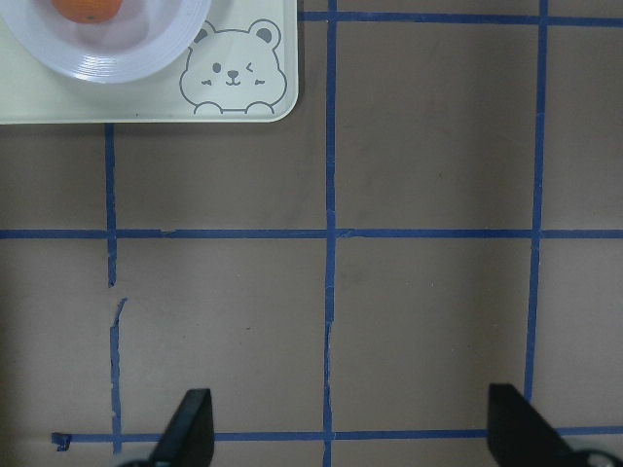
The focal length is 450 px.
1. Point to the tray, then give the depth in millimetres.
(147, 108), 495mm
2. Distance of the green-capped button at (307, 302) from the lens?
Not found.
